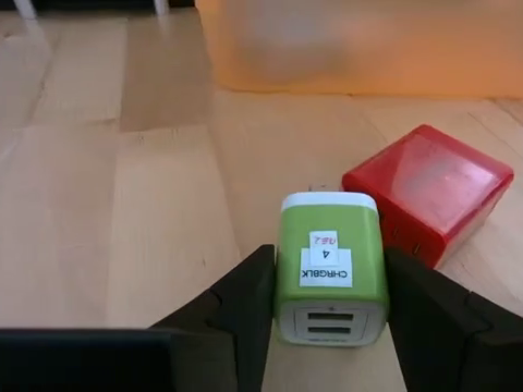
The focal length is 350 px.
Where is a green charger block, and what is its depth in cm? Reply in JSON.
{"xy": [331, 297], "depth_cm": 8.9}
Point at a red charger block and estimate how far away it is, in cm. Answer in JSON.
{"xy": [436, 184], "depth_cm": 12.9}
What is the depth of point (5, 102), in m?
0.199
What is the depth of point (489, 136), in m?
0.208
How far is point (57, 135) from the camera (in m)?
0.181
